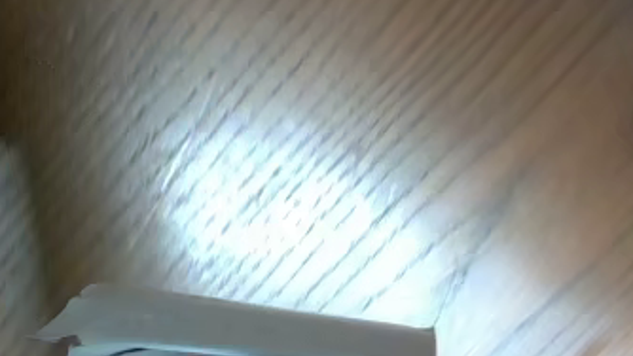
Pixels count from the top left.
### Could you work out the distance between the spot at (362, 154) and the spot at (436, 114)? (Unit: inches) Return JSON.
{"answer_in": 1.0}

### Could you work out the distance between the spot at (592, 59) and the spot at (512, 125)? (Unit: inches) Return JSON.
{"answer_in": 1.3}

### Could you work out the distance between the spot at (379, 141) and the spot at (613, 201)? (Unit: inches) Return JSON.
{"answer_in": 4.4}

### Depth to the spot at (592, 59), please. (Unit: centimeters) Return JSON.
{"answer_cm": 20.3}

